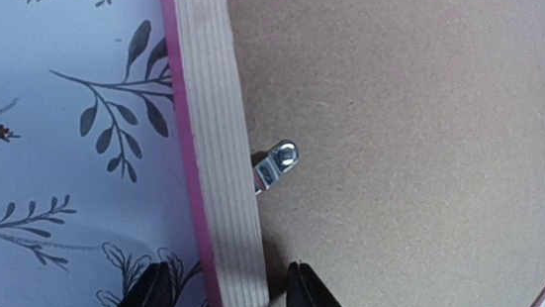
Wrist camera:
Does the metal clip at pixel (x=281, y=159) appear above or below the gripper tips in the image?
The metal clip at pixel (x=281, y=159) appears above the gripper tips in the image.
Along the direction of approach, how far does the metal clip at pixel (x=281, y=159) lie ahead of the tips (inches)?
Estimated 1.1 in.
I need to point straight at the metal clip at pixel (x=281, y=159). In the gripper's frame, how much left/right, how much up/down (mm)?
The alignment correction needed for the metal clip at pixel (x=281, y=159) in the end effector's frame is 17 mm to the right and 26 mm up.
